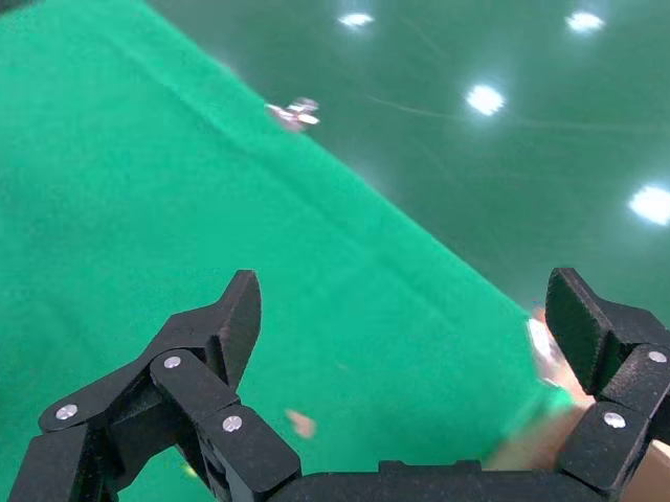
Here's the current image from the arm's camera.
Guess how far the spot at (355, 270) is from the lens. (Unit: cm) Tell me briefly.
Answer: 56.6 cm from the camera.
Is the separation between the spot at (261, 355) and the camera under 40 cm?
Answer: no
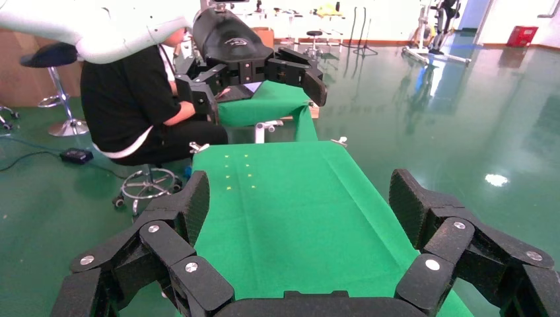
Guess how far the spot at (338, 253) is from the lens. (Unit: cm) Tell me briefly.
Answer: 65.7 cm from the camera.
Is the separation between the spot at (487, 165) and the camera under 80 cm?
Answer: no
